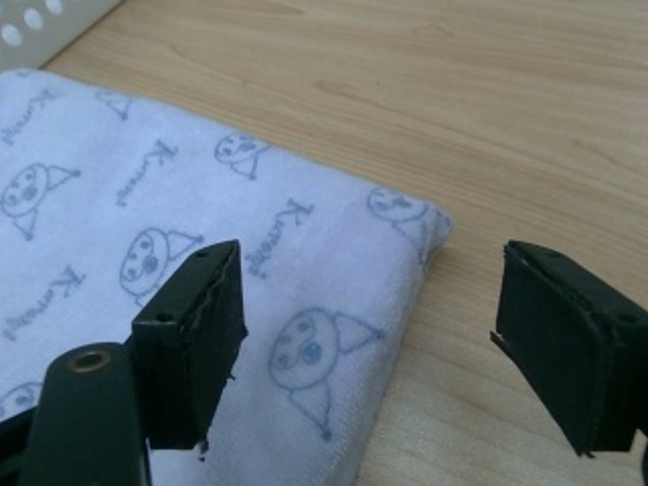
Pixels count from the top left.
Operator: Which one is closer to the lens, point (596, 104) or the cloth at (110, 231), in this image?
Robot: The cloth at (110, 231).
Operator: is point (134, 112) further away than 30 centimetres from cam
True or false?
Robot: False.
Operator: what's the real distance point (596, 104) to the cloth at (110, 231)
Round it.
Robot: 20 centimetres.
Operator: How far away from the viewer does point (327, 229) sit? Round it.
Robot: 12 centimetres.
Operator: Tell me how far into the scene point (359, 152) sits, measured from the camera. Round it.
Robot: 18 centimetres.
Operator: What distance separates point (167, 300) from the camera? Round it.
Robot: 7 centimetres.
